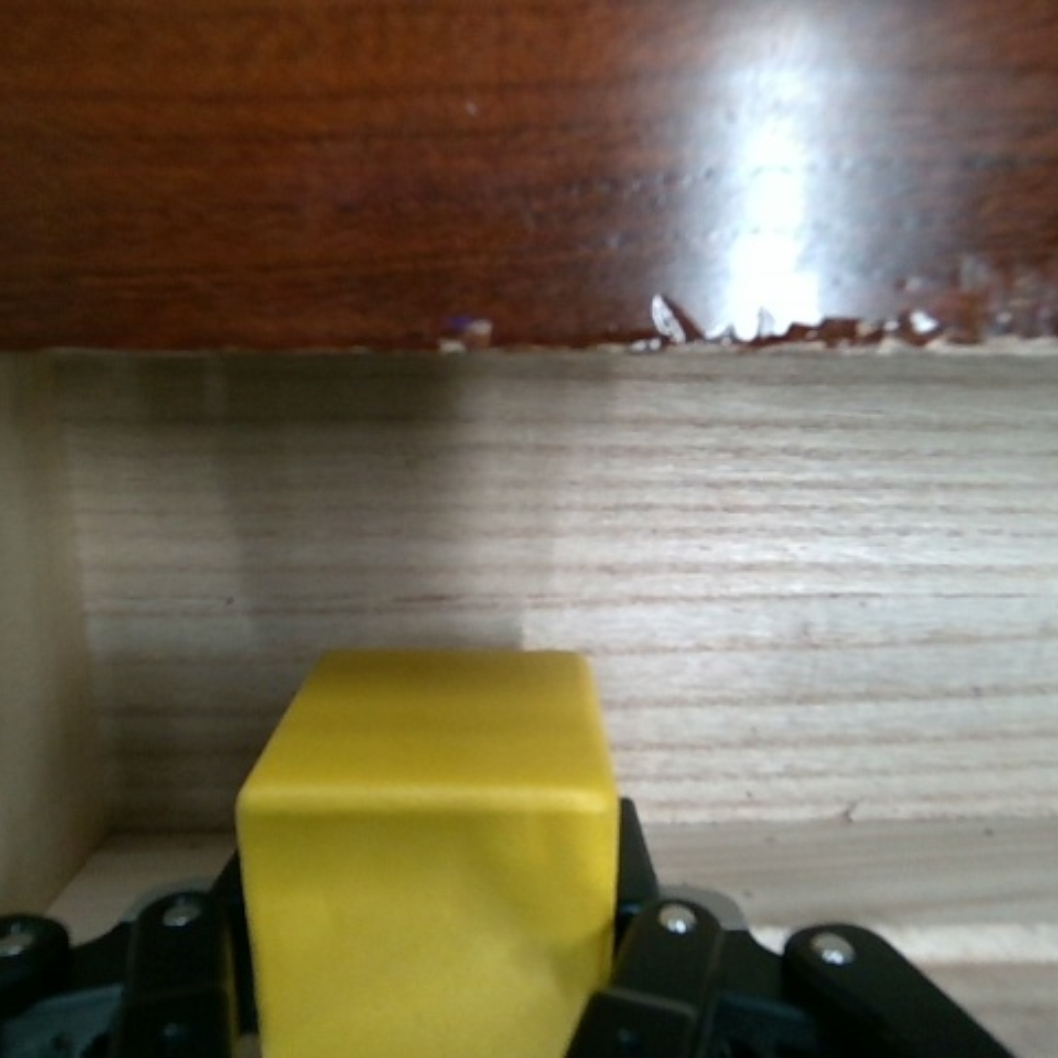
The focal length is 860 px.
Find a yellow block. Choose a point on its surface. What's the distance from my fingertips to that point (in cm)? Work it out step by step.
Where the fingertips would meet: pixel (458, 843), depth ≈ 16.4 cm
Yellow block: pixel (428, 805), depth ≈ 11.0 cm
Forward = object depth − fingertip depth = 11.0 − 16.4 = -5.4 cm
Right of the fingertips ≈ 0.0 cm
Down from the fingertips ≈ -2.4 cm
Distance = √(forward² + right² + down²) = √((-5.4)² + 0.0² + (-2.4)²) = 5.9 cm
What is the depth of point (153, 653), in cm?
19.0
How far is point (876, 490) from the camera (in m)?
0.185
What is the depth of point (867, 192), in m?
0.091
